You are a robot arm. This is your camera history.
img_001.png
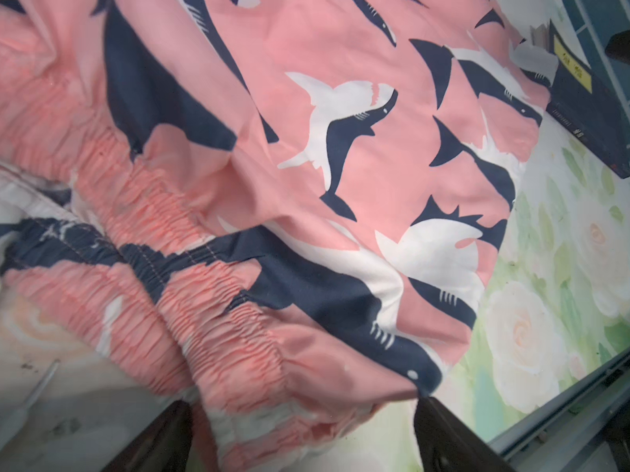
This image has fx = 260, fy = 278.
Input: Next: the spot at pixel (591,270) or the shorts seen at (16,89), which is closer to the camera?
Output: The shorts seen at (16,89).
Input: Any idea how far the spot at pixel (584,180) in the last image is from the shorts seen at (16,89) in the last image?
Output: 47.4cm.
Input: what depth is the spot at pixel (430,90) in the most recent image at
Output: 20.9cm.
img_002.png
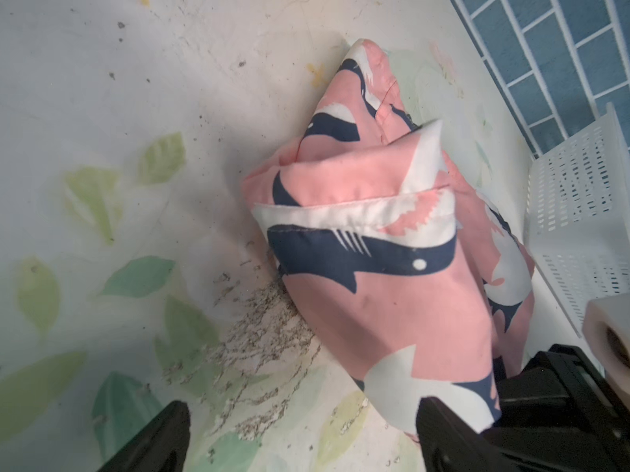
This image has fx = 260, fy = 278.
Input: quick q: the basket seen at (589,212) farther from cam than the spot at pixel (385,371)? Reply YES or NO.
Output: YES.
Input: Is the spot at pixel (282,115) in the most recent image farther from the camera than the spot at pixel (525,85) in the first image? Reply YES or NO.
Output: NO.
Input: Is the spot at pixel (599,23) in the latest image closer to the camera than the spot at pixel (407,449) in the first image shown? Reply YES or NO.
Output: NO.
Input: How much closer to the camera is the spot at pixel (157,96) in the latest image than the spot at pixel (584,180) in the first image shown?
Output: 19.3cm.
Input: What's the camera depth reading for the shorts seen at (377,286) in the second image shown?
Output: 10.7cm.
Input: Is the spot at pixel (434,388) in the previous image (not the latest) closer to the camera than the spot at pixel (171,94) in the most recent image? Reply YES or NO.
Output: YES.
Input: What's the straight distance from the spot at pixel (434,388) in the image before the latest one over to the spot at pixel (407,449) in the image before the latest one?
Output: 6.1cm.
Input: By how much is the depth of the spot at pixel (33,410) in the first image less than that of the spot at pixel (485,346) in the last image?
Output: 3.4cm.
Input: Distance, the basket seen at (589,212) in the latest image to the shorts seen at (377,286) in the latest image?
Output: 40.0cm.
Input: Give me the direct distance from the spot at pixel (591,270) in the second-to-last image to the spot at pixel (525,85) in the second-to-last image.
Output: 19.1cm.
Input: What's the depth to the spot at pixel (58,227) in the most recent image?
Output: 9.9cm.
